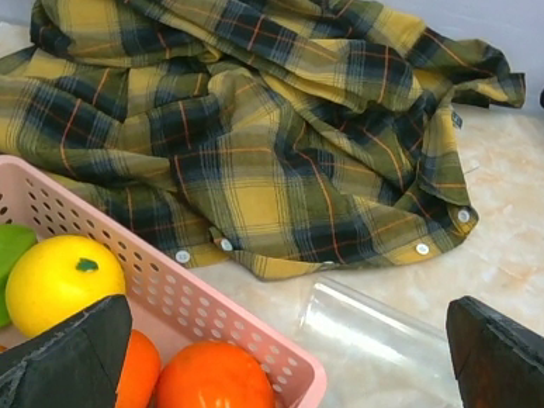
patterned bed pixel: can't see any patterned bed
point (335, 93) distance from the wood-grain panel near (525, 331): wood-grain panel not visible
point (196, 89) camera distance: 0.540 metres
point (219, 55) camera distance: 0.552 metres
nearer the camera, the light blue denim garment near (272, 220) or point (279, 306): can't see any light blue denim garment
pink basket (x, y): (193, 287)
food (x, y): (212, 400)
